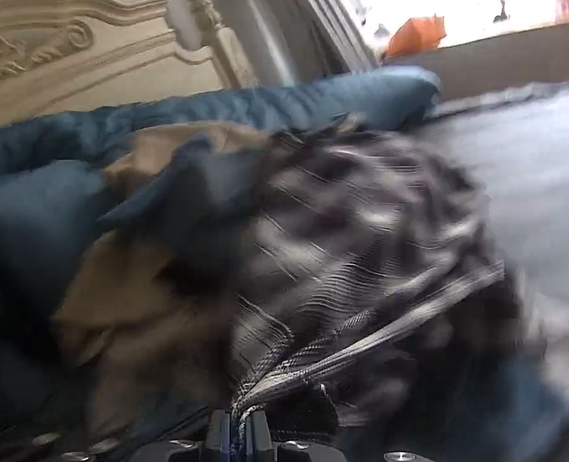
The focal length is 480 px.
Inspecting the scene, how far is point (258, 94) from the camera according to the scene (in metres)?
1.111

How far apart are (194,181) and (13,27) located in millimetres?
999

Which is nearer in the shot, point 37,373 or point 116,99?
point 37,373

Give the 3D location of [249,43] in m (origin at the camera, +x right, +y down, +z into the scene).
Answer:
(-0.123, -0.761, 1.848)

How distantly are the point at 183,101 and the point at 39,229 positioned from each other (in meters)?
0.518

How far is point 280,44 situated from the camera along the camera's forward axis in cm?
196.7

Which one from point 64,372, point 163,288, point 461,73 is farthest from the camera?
point 461,73

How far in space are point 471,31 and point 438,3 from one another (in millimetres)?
499

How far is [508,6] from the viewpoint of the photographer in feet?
6.939

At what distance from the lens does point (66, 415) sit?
0.544 m

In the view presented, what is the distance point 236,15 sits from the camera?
1831mm

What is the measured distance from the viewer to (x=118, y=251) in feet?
1.865

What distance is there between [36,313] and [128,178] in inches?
9.23

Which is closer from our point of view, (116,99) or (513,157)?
(513,157)

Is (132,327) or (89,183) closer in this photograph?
(132,327)

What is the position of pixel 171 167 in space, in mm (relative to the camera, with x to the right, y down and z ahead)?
(-118, -70, 503)

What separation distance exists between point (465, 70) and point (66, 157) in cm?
153.5

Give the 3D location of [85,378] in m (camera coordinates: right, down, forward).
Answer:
(-0.273, 0.198, 0.601)

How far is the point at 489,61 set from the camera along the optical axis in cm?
172.0

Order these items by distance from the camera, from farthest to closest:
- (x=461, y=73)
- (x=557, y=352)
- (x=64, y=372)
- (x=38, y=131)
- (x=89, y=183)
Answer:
(x=461, y=73)
(x=38, y=131)
(x=89, y=183)
(x=64, y=372)
(x=557, y=352)

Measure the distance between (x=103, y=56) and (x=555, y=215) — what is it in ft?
4.087

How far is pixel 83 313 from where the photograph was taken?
1.765ft

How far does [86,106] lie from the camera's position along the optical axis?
122.9 centimetres
